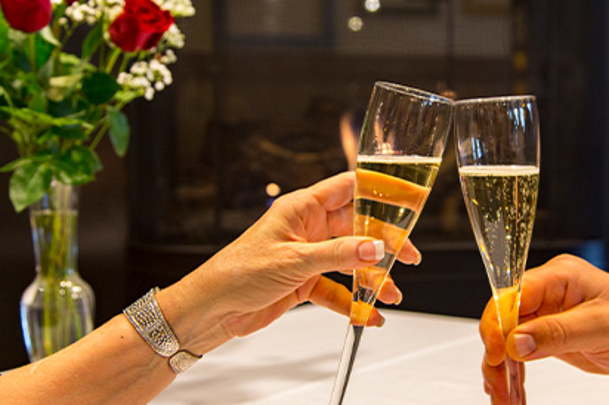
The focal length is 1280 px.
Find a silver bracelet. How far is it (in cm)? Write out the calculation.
Position in the image: (158, 331)
Edge pixels: (136, 300), (186, 368)
Apparent size = √((186 − 136)² + (368 − 300)²) = 84 px
Real size ≈ 5.4 cm
Distance from the camera = focal length × real size / apparent size = 1280 × 5.4 / 84 = 82.3 cm
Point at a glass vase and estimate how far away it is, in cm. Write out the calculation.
Position in the image: (55, 277)
Edge pixels: (50, 354), (58, 182)
Apparent size = √((58 − 50)² + (354 − 182)²) = 172 px
Real size ≈ 15.3 cm
Distance from the camera = focal length × real size / apparent size = 1280 × 15.3 / 172 = 113.9 cm
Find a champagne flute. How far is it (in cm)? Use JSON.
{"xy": [388, 220], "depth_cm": 82.0}
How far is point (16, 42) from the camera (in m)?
1.126
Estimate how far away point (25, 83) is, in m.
1.124
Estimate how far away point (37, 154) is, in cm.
112.5
